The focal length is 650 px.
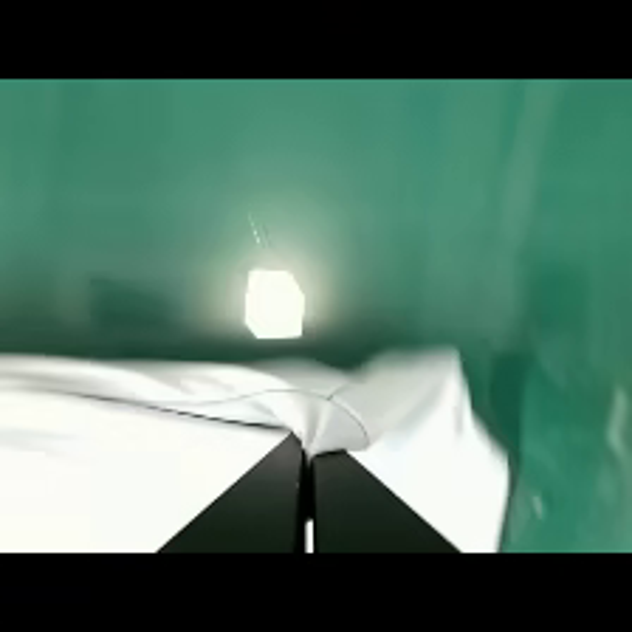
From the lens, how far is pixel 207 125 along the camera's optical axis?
0.878ft

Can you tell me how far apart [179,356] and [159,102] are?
10.8cm

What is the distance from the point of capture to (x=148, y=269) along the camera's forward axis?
0.279m

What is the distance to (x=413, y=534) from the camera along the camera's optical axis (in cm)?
10.7

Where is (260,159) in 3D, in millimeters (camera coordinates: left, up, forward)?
(5, 77, 260)

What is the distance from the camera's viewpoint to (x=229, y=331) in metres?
0.276

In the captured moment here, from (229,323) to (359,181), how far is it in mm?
79

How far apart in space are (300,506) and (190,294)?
0.155 meters

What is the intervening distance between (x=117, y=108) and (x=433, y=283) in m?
0.154

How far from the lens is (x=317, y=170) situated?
0.253m

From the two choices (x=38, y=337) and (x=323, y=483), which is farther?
(x=38, y=337)

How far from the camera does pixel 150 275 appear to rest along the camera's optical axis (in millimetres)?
279

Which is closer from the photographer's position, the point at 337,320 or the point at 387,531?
the point at 387,531

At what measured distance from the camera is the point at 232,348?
0.277 metres

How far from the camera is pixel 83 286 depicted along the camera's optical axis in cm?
29.0

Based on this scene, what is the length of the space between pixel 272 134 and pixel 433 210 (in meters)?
0.071

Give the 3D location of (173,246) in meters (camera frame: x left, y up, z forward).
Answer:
(0.043, 0.044, 0.275)

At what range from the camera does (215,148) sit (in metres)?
0.268

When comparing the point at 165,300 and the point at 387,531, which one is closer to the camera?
the point at 387,531

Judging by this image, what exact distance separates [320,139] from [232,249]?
5.6cm

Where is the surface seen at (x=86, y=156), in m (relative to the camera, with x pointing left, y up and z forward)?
(0.083, 0.086, 0.285)
